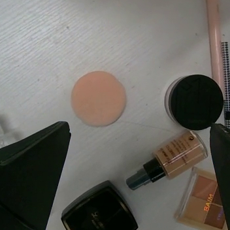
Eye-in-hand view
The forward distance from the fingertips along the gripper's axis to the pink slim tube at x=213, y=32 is 6.9in.
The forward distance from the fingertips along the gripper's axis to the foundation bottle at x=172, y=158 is 1.7in.
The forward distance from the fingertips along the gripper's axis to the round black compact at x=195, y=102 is 3.8in.
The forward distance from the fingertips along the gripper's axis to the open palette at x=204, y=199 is 0.9in.
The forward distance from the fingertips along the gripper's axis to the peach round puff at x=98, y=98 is 3.9in.
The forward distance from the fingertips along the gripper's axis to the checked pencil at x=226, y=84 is 5.2in.
